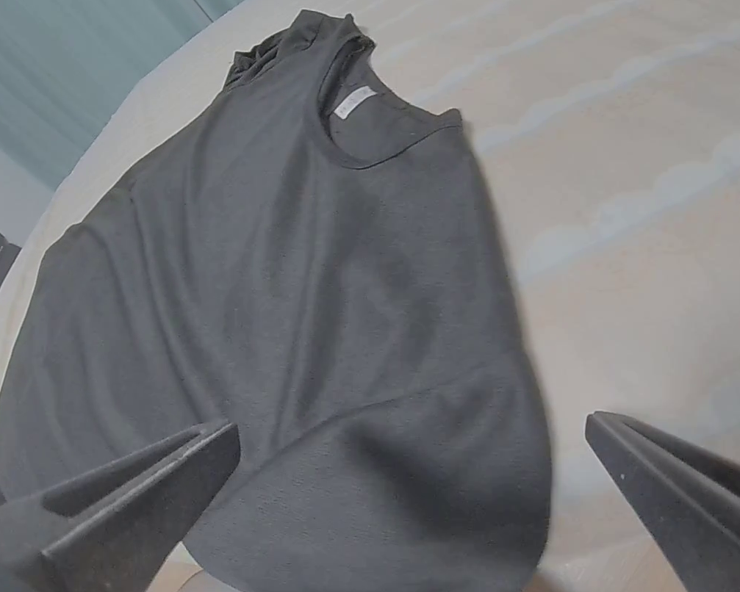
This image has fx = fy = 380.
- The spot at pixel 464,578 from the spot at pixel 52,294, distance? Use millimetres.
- 524 millimetres
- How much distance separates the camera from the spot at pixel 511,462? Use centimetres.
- 11.2 centimetres
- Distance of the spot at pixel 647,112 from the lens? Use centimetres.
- 13.3 centimetres
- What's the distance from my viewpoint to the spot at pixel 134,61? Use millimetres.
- 1447 millimetres
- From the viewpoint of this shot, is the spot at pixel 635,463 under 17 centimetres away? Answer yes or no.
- Yes
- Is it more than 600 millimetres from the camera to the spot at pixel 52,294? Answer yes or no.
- No
